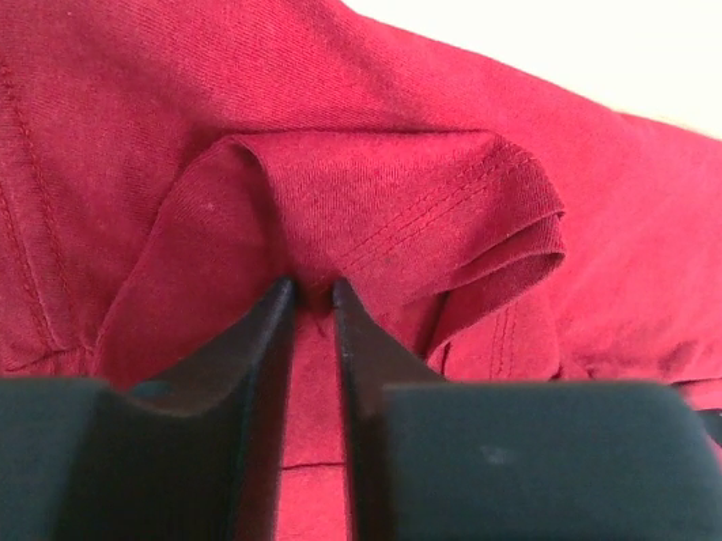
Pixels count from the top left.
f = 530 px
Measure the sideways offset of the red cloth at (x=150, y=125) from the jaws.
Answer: My estimate is 0.034 meters to the left.
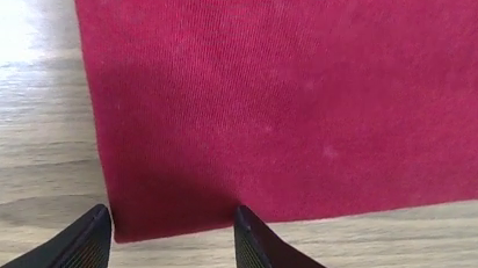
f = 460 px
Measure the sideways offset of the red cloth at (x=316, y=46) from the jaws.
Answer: My estimate is 0.045 meters to the right.
